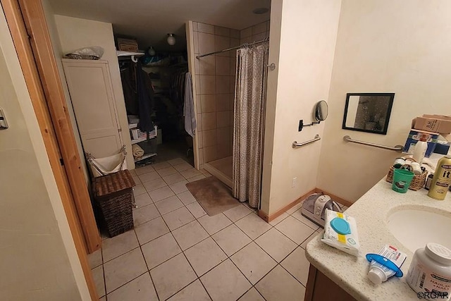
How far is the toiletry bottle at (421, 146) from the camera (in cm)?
115.7
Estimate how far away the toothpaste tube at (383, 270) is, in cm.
56.6
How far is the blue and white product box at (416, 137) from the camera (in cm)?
130.0
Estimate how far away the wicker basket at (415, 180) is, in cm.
103.3
